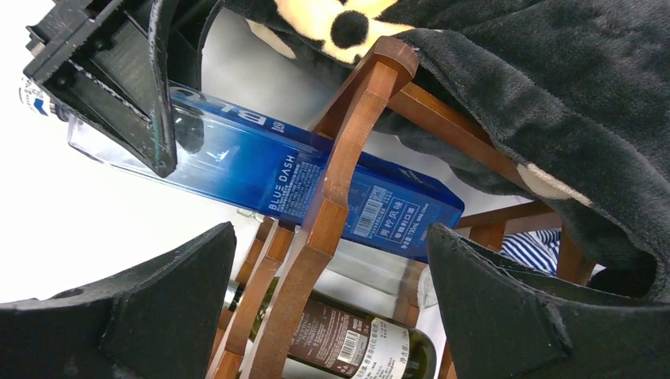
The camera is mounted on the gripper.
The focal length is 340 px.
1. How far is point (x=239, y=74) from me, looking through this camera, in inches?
About 17.7 in.
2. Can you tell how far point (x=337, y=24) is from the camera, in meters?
About 0.267 m.
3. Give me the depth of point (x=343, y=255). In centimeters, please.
About 40.8 cm.
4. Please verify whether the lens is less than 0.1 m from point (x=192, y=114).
No.
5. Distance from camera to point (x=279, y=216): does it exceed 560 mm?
No.
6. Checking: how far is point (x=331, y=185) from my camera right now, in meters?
About 0.190 m.
